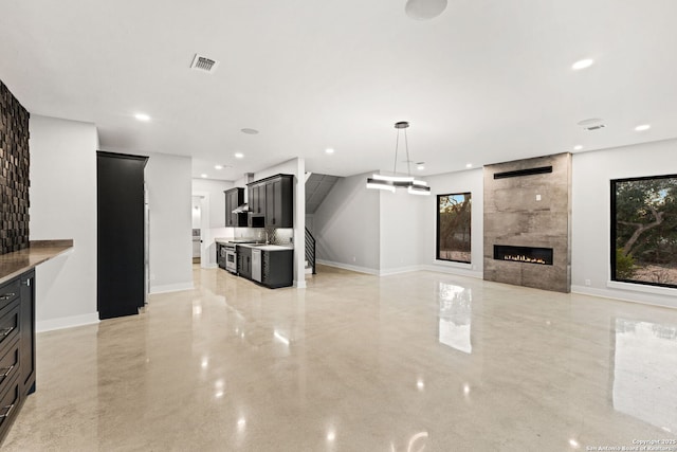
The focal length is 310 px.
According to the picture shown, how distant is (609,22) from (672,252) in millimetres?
5577

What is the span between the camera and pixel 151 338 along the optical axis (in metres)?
3.93

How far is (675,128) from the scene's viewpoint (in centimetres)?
490

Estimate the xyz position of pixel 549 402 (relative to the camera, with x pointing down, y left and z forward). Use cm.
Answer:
(143, -171, 251)

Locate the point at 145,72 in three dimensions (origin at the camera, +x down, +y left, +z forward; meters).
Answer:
(-1.55, 1.95, 3.14)

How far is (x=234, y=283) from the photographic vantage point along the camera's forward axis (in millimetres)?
7547

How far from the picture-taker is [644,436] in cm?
212

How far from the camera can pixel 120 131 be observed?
5.10 metres

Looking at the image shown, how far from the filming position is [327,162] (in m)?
7.67

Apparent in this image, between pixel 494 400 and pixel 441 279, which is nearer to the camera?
pixel 494 400

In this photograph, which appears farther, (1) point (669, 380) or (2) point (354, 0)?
(1) point (669, 380)

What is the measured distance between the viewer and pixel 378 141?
575 centimetres

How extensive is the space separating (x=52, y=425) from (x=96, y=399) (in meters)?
0.33

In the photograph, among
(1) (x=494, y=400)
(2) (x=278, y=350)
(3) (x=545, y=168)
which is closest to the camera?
(1) (x=494, y=400)

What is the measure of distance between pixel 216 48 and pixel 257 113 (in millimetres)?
1605

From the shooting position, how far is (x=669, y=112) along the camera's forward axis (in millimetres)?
4207

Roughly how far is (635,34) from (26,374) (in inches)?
218

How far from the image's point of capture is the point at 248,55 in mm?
2822

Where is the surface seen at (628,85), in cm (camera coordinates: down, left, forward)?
(-154, -318, 339)

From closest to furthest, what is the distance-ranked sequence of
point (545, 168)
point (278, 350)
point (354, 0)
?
point (354, 0) < point (278, 350) < point (545, 168)

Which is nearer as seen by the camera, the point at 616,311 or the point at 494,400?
the point at 494,400

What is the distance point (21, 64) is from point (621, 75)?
5.89 metres

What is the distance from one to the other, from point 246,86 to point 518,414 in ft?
13.0
